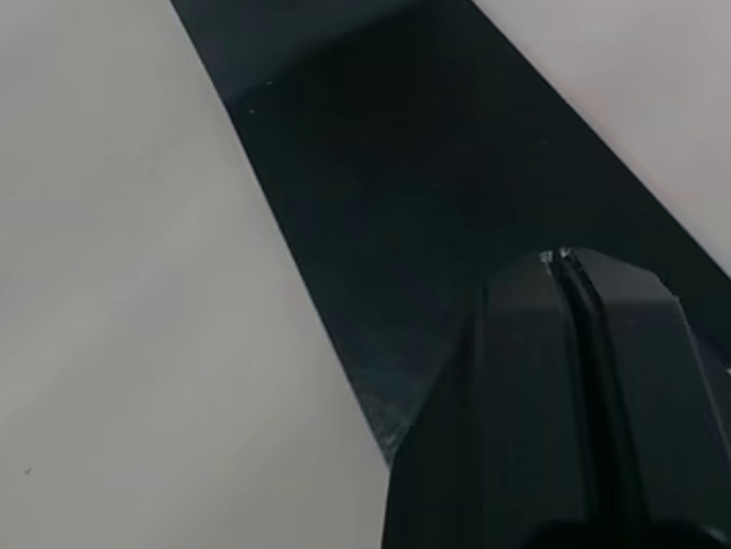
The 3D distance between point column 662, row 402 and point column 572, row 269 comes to 30mm.
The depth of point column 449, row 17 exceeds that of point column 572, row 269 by 57mm.
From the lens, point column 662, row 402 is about 63mm away.
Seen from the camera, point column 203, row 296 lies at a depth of 133mm.
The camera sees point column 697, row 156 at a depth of 123mm.
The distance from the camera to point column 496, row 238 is 119mm.
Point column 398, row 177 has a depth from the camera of 131mm.
